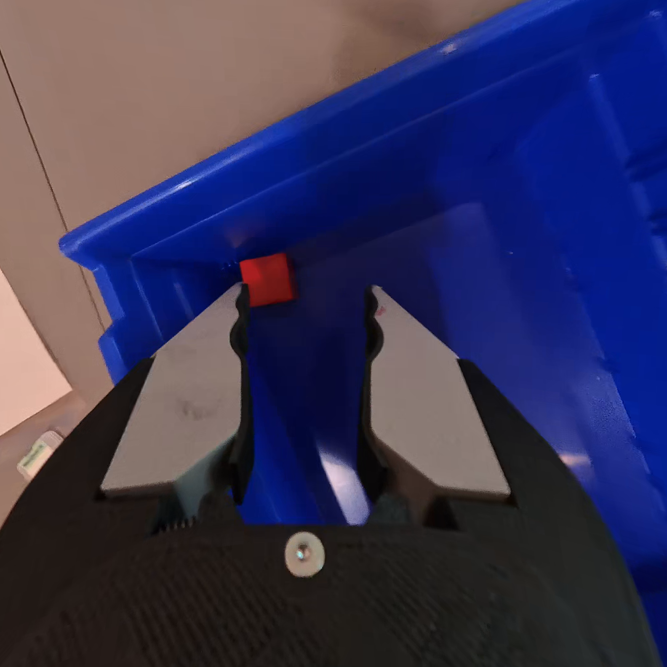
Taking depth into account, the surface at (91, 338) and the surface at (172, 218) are 0.149 m apart.
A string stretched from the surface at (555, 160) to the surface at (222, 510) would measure 0.204 m.
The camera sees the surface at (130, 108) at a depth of 0.194 m.
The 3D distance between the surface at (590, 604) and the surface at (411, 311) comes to 0.158 m.
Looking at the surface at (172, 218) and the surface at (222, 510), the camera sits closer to the surface at (222, 510).
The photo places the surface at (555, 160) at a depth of 0.170 m.
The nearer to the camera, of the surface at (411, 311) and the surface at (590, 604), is the surface at (590, 604).
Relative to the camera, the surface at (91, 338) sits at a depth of 0.212 m.
